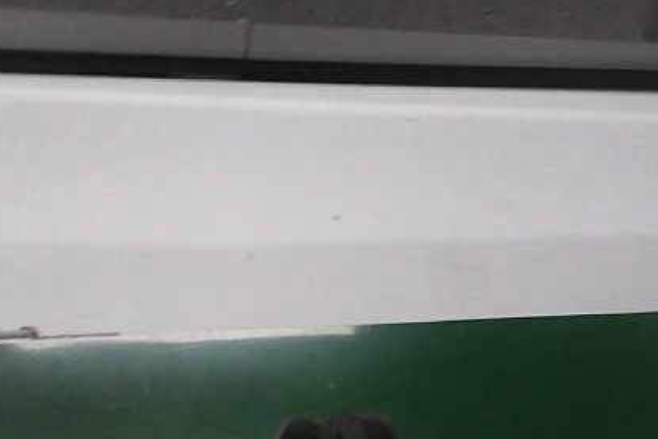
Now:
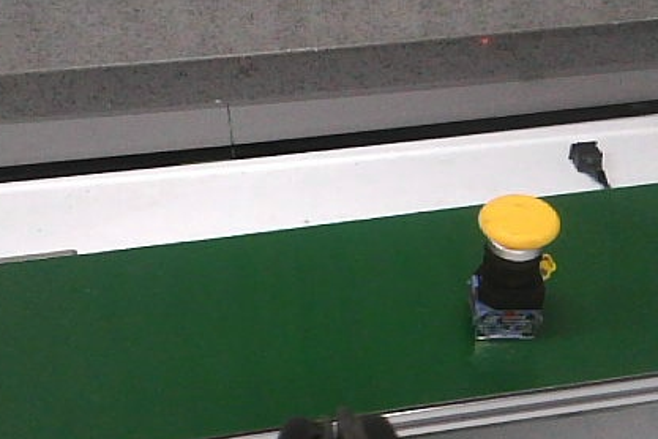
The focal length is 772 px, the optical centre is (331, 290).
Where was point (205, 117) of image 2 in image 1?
[218, 31]
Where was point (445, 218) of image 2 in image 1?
[549, 327]
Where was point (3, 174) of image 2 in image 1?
out of view
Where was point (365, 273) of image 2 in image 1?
[442, 416]
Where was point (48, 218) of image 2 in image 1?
out of view
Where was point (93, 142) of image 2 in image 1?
[49, 37]
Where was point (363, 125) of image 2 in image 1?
[428, 63]
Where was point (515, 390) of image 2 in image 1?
out of view
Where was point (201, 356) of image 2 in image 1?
out of view
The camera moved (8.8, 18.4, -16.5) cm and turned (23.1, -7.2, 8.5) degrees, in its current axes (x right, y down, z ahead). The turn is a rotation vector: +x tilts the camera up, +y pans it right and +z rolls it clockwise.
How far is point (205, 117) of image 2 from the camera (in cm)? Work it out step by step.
In image 1: (218, 31)
Lens distortion: small
With the camera's turn undone = (218, 31) rotated by (-23.1, 7.2, -8.5) degrees = (307, 363)
Disparity in y = 363 - 117 = 246 px
Pixels from centre = 363 - 290 = 73 px
Depth = (focal length * move down - pixels from centre * move ahead) / disparity = (772 * 18.4 - 73 * (-16.5)) / 246 = (14204.8 - (-1204.5)) / 246 = 15409.3 / 246 = 62.6 cm
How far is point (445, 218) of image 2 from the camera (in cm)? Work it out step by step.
In image 1: (549, 327)
Lens distortion: small
With the camera's turn undone = (549, 327) rotated by (-23.1, 7.2, -8.5) degrees = (717, 625)
Disparity in y = 625 - 218 = 407 px
Pixels from centre = 625 - 290 = 335 px
Depth = (focal length * move down - pixels from centre * move ahead) / disparity = (772 * 18.4 - 335 * (-16.5)) / 407 = (14204.8 - (-5527.5)) / 407 = 19732.3 / 407 = 48.5 cm
